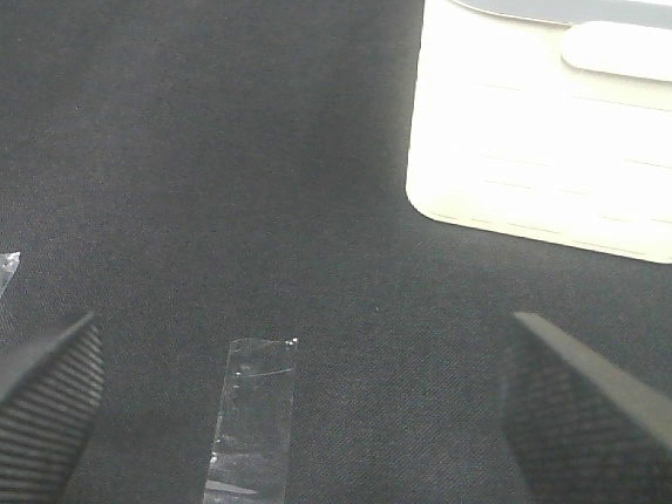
fingertip distance (the white bin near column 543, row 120): 0.278 m
